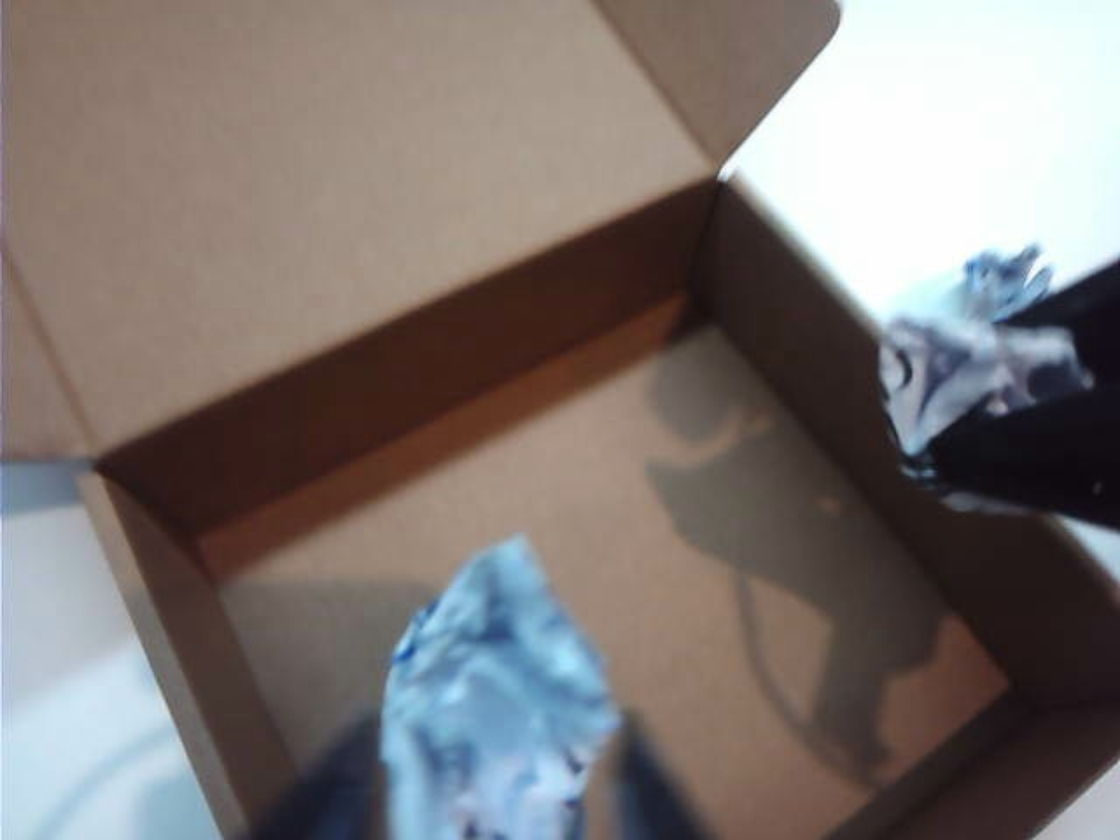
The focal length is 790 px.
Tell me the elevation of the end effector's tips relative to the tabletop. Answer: 5.8 inches.
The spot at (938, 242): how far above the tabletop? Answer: 0.0 inches.
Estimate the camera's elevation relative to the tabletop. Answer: 9.8 inches.
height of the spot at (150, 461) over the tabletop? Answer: 1.9 inches.
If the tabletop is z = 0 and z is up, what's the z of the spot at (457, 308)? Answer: 2.0 inches.
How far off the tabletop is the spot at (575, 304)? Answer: 1.0 inches.
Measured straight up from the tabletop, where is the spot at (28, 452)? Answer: 2.7 inches.
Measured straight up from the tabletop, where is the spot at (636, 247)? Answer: 1.6 inches.
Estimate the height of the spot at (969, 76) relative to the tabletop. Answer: 0.0 inches.
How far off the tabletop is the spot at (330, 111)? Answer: 2.7 inches.
